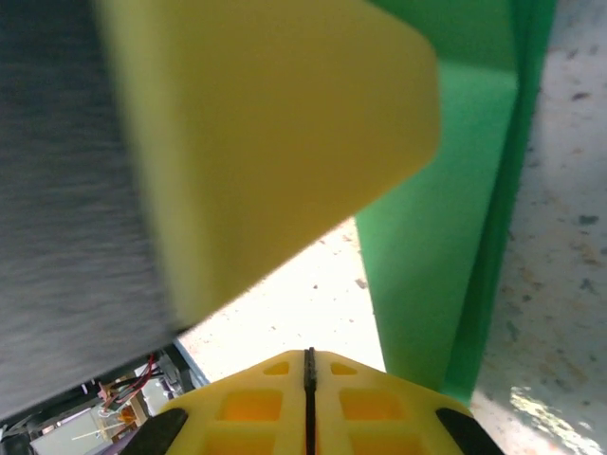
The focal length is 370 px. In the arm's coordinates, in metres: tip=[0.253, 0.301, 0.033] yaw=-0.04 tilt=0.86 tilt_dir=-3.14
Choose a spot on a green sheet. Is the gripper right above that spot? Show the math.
Green sheet: at (432, 236)
Where the gripper would land: (378, 321)
Offset right in the picture ≈ 0.017 m
Offset up in the picture ≈ 0.039 m
Picture right, in the arm's axes = (cos(yaw), sin(yaw)) = (cos(-0.04), sin(-0.04)) = (0.999, -0.040)
Picture up, in the arm's axes = (-sin(yaw), cos(yaw)) = (0.040, 0.999)
Move = offset right * picture right + offset up * picture up = 0.017 * (0.999, -0.040) + 0.039 * (0.040, 0.999) = (0.019, 0.038) m
New position = tip + move = (0.253, 0.301) + (0.019, 0.038) = (0.272, 0.339) m
Distance to move = sqrt(0.019^2 + 0.038^2) = 0.042 m
Lined up (within 0.02 m)? 0.042 >= 0.02, so no
